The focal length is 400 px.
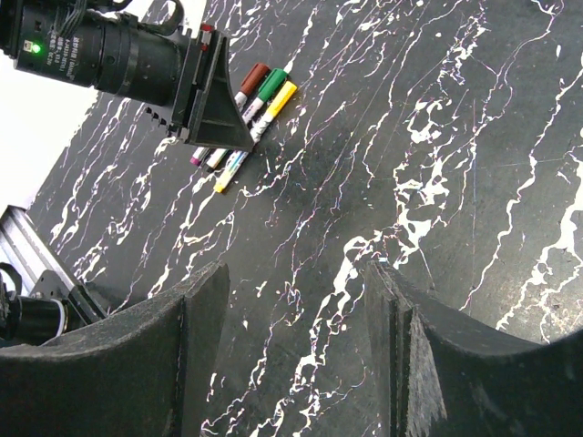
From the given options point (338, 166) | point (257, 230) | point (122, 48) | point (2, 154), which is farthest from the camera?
point (2, 154)

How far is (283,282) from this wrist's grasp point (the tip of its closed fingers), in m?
0.21

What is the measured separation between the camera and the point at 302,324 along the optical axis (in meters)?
0.33

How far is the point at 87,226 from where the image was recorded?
55.7cm

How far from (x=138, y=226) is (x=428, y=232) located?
354 millimetres

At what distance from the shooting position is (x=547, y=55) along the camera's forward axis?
0.29 m

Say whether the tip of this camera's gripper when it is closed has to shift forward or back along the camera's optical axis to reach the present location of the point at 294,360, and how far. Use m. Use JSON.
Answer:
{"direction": "forward", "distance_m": 0.171}

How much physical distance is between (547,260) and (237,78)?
38.9 cm

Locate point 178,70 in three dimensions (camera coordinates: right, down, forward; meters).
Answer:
(-0.091, -0.120, 0.326)

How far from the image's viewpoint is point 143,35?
0.31 m

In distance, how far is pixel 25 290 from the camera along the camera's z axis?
589mm

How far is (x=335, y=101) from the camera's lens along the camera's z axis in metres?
0.39

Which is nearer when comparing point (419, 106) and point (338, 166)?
point (419, 106)

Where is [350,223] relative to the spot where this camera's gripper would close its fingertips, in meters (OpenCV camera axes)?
(0.049, -0.014, 0.185)

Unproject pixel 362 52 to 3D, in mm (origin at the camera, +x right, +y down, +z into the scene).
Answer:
(71, -166, 392)

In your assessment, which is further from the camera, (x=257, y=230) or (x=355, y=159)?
(x=257, y=230)

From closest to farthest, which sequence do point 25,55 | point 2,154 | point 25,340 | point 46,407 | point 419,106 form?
point 46,407
point 25,55
point 419,106
point 25,340
point 2,154

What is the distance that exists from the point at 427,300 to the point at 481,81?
0.914ft

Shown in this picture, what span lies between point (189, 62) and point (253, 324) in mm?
227

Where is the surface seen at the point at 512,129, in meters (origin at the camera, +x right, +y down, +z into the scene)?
(0.166, -0.067, 0.285)

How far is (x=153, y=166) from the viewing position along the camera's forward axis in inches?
20.44

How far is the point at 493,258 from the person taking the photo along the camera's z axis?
0.865 feet

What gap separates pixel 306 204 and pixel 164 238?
7.37 inches

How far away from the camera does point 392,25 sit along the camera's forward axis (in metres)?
0.38

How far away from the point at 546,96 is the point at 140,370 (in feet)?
1.06

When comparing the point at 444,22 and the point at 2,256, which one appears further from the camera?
the point at 2,256

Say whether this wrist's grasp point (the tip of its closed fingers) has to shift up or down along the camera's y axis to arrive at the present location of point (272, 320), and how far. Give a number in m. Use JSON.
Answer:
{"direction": "down", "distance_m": 0.070}
